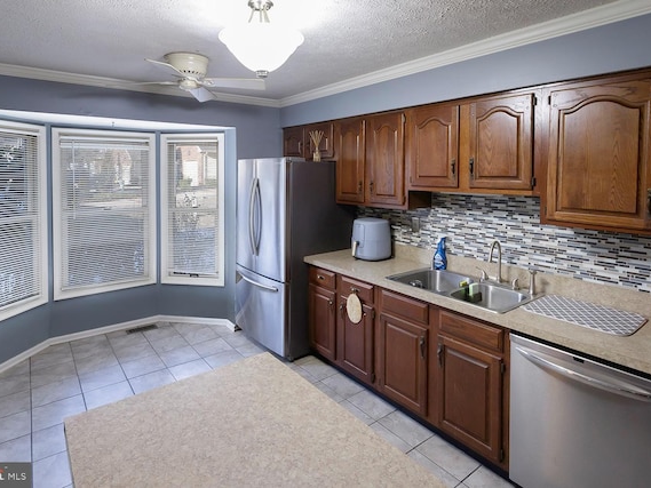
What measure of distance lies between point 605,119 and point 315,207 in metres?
2.13

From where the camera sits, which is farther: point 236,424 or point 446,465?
point 446,465

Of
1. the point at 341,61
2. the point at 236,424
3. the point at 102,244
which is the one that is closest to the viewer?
the point at 236,424

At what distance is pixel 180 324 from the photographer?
14.8 ft

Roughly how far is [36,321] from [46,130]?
1695mm

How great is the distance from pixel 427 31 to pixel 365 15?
16.6 inches

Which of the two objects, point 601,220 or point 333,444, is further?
point 601,220

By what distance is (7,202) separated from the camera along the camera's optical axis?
3.46 metres

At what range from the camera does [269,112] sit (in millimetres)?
4288

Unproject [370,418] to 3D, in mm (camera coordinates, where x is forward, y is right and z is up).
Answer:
(2816, 290, -1143)

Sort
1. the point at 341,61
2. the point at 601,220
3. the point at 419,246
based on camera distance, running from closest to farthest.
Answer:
the point at 601,220 → the point at 341,61 → the point at 419,246

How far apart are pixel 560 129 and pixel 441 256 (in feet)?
4.07

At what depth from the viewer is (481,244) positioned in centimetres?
299

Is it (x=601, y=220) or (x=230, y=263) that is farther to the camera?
(x=230, y=263)

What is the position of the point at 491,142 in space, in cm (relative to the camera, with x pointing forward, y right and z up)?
(251, 96, 59)

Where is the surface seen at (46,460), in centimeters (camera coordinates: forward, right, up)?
(238, -156, -121)

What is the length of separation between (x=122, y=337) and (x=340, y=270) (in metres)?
2.36

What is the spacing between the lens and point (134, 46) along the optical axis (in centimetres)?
251

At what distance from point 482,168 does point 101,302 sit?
3.69 m

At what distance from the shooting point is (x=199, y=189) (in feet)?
14.6

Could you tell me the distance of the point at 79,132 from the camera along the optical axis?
3.91 m

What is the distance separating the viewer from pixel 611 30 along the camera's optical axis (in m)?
1.99

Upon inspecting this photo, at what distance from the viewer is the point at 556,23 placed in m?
2.15
